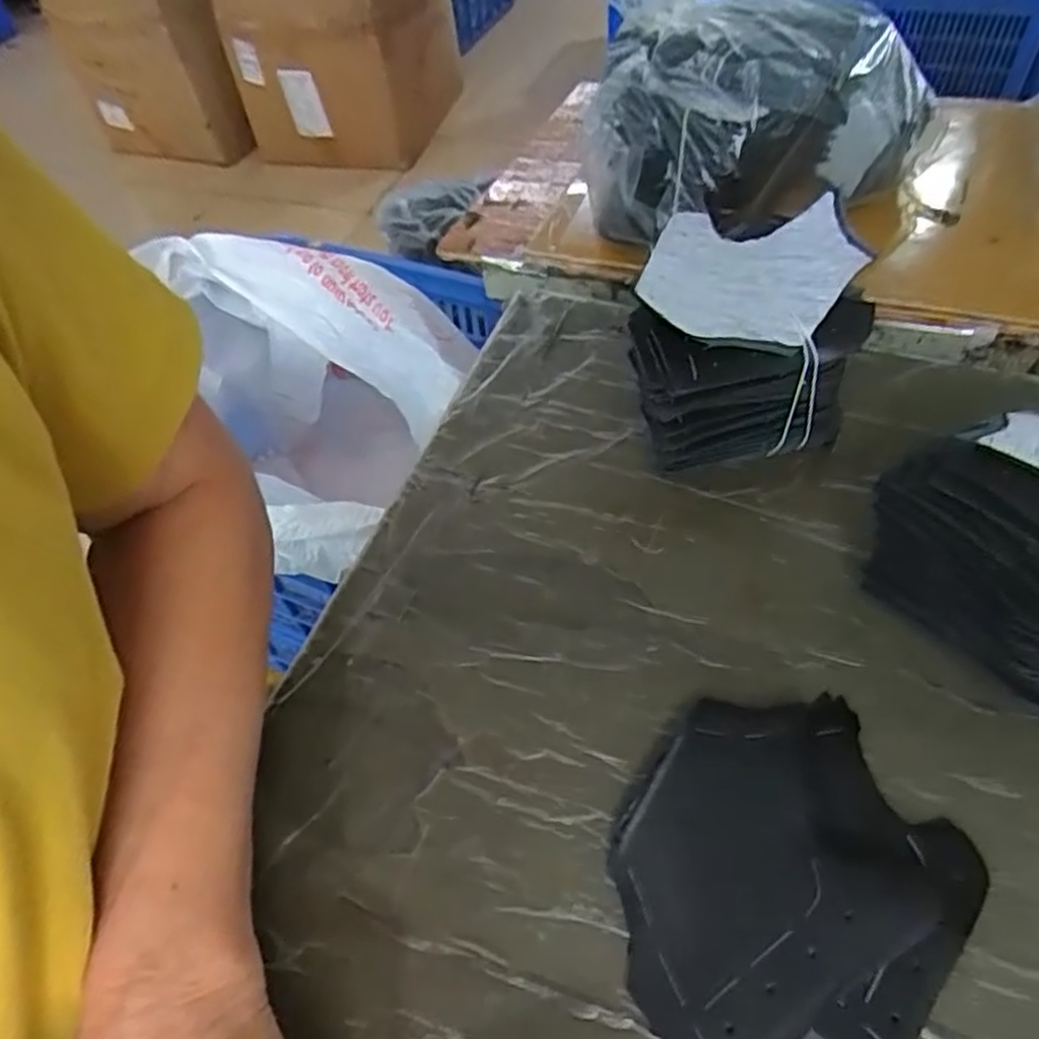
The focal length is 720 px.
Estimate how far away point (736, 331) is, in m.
0.355
